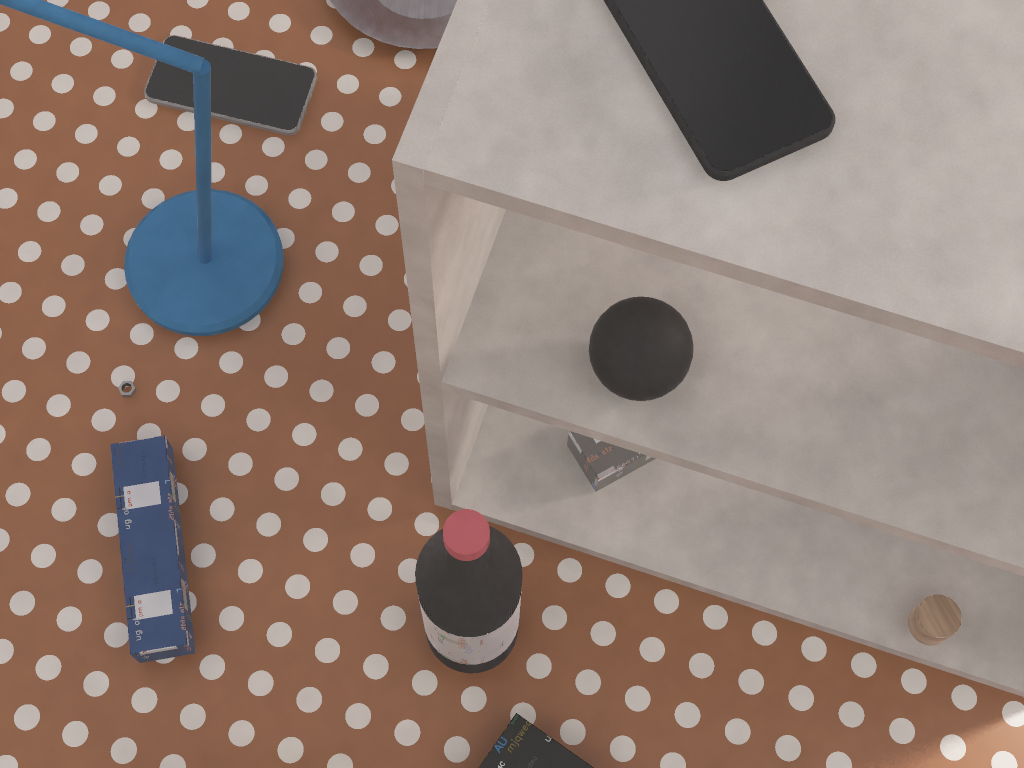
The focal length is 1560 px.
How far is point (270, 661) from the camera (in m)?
1.265
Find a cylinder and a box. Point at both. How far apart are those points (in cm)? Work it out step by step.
Cylinder: pixel (934, 620), depth ≈ 123.5 cm
Box: pixel (152, 550), depth ≈ 125.8 cm
Difference across the image ≈ 62.6 cm
Depth difference = 125.8 - 123.5 = 2.3 cm
Total distance = √(difference across the image² + depth difference²) = √(62.6² + 2.3²) = 62.6 cm
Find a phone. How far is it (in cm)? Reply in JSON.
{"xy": [237, 86], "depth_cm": 144.1}
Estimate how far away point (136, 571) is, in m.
1.252
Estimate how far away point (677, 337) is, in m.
0.971
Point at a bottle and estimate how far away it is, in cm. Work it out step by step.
Pixel: (469, 593)
Edges: (417, 591), (521, 591)
Apparent size = 521 - 417 = 104 px
Actual size ≈ 7.3 cm
Depth = focal length × actual size / apparent size = 1560 × 7.3 / 104 = 109.5 cm
